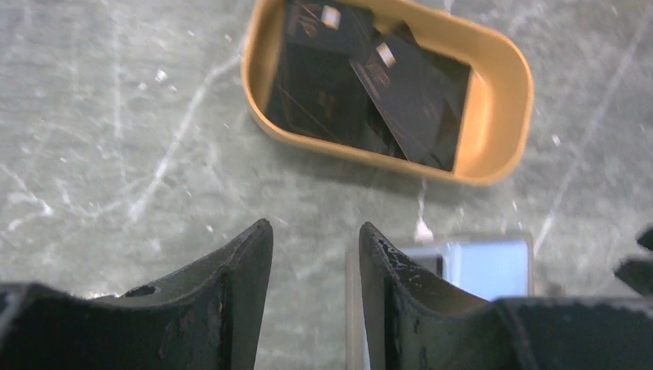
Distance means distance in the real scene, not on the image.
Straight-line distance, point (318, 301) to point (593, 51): 12 in.
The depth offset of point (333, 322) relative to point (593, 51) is -2 in.
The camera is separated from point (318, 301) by 10 in.
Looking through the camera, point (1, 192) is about 8 in away.
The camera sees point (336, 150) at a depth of 8 in.
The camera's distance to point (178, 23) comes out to 9 in.
